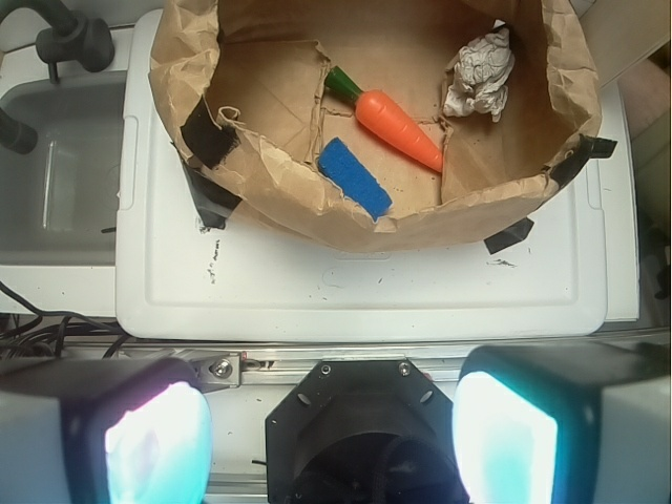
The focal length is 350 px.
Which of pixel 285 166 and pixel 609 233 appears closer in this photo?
pixel 285 166

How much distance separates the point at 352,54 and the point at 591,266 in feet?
0.895

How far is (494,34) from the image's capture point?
9.63 inches

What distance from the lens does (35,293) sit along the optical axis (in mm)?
305

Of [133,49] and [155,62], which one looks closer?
[155,62]

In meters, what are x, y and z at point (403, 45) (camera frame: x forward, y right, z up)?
(0.292, 0.073, 0.184)

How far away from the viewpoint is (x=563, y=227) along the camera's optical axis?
0.920 ft

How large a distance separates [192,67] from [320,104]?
0.128 m

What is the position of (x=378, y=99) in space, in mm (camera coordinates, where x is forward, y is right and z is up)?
(272, 47, 125)

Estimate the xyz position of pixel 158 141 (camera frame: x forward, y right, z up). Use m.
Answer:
(0.295, -0.140, 0.101)

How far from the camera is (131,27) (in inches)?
12.58

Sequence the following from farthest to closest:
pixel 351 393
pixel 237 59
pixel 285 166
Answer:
1. pixel 237 59
2. pixel 351 393
3. pixel 285 166

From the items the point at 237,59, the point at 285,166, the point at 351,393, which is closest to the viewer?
the point at 285,166

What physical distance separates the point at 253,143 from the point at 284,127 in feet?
0.448

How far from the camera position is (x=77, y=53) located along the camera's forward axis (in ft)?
0.952

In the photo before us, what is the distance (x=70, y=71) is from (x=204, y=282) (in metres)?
0.254

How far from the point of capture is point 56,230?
32.5 cm

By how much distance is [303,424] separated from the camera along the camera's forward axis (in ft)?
0.794

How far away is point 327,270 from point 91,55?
292 mm

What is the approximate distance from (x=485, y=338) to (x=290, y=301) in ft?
0.529

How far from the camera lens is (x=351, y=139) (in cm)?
29.1

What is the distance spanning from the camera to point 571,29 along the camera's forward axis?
0.183 metres
